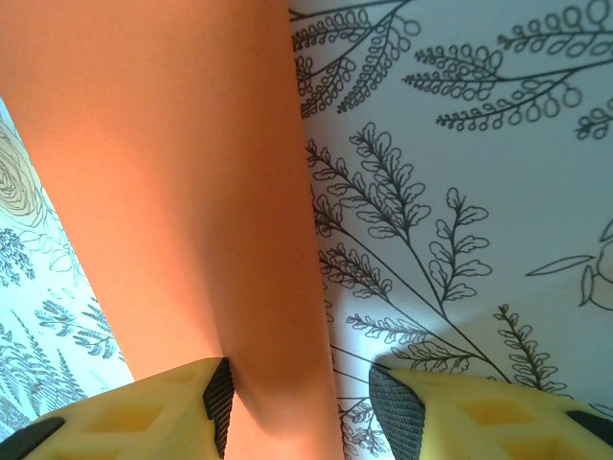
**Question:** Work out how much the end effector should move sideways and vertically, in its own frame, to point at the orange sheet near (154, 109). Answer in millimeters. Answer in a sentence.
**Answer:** The in-plane displacement from the gripper axis to the orange sheet near (154, 109) amounts to 32 millimeters left and 62 millimeters up.

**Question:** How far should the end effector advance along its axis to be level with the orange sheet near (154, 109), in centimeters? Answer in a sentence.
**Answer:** The forward offset of the orange sheet near (154, 109) from the gripper's fingertips along the tool axis is 0.9 centimeters.

